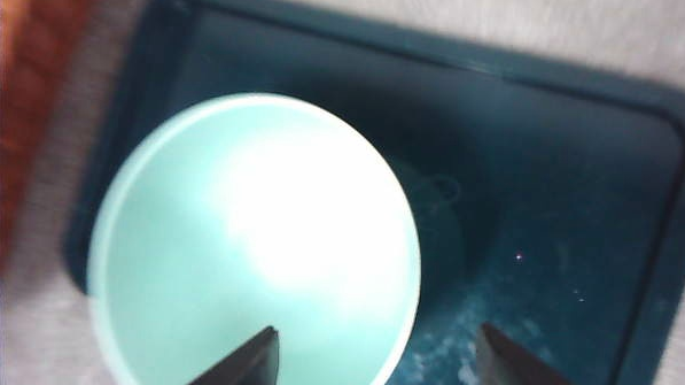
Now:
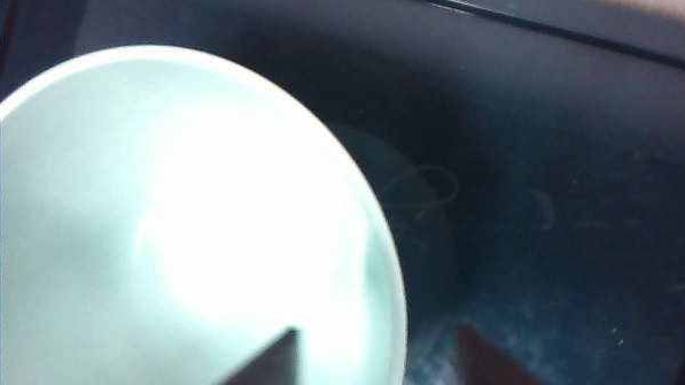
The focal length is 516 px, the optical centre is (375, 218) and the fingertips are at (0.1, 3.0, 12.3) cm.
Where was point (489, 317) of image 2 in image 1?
[484, 285]
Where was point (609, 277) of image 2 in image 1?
[571, 253]
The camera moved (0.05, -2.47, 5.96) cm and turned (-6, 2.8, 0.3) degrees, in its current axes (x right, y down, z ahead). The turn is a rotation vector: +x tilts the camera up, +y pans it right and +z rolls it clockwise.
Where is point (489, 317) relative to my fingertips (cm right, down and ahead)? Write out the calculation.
Same point in image 1: (484, 285)
Lens distortion: small
With the camera's turn undone = (484, 285) rotated by (6, -2.8, -0.3) degrees = (457, 230)
Disparity in y = 230 − 317 = -87 px
Pixels from centre = 230 − 218 = 12 px
Depth = (focal length × move down − pixels from centre × move ahead) ÷ disparity = (516 × (-2.47) − 12 × 5.96) ÷ (-87) = (-1274.52 − 71.52) ÷ (-87) = -1346.04 ÷ (-87) = 15.5 cm
Right of the camera = (x − centre x) × depth ÷ focal length = (489 − 375) × 15.5 ÷ 516 = 3.4 cm
Down from the camera = (y − centre y) × depth ÷ focal length = (317 − 218) × 15.5 ÷ 516 = 3.0 cm
Offset = (right, down, depth) − fingertips = (3.4, 3.0, 15.5) − (0.1, 3.0, 12.3) = (3.3, 0.0, 3.2) cm
Between the fingers? no
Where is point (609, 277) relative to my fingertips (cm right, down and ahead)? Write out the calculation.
Same point in image 1: (571, 253)
Lens distortion: small
With the camera's turn undone = (571, 253) rotated by (6, -2.8, -0.3) degrees = (542, 198)
Disparity in y = 198 − 277 = -79 px
Pixels from centre = 198 − 218 = -20 px
Depth = (focal length × move down − pixels from centre × move ahead) ÷ disparity = (516 × (-2.47) − (-20) × 5.96) ÷ (-79) = (-1274.52 − (-119.2)) ÷ (-79) = -1155.32 ÷ (-79) = 14.6 cm
Right of the camera = (x − centre x) × depth ÷ focal length = (609 − 375) × 14.6 ÷ 516 = 6.6 cm
Down from the camera = (y − centre y) × depth ÷ focal length = (277 − 218) × 14.6 ÷ 516 = 1.7 cm
Offset = (right, down, depth) − fingertips = (6.6, 1.7, 14.6) − (0.1, 3.0, 12.3) = (6.5, -1.3, 2.3) cm
Between the fingers? no
